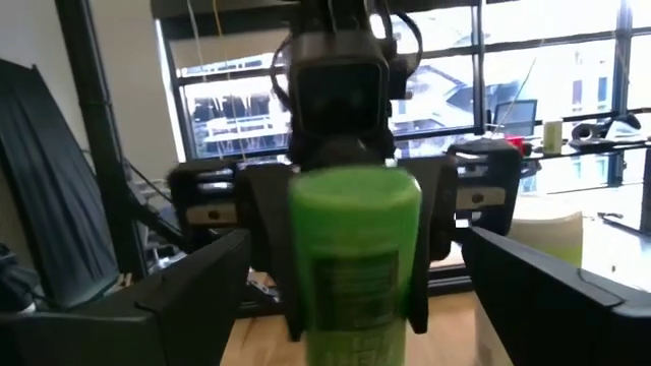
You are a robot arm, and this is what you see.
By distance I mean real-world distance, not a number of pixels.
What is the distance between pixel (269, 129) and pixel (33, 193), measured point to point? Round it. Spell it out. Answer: one hundred eighty-eight centimetres
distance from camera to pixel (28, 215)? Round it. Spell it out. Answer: two hundred two centimetres
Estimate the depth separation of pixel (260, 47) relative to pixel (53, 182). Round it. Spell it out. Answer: eighty-seven centimetres
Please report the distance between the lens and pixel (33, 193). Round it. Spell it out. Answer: two hundred seven centimetres
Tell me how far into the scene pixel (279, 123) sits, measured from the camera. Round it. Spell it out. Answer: three hundred thirty centimetres
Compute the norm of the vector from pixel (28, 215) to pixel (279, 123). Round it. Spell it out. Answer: two hundred three centimetres
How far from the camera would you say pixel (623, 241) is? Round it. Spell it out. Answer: two hundred forty-seven centimetres
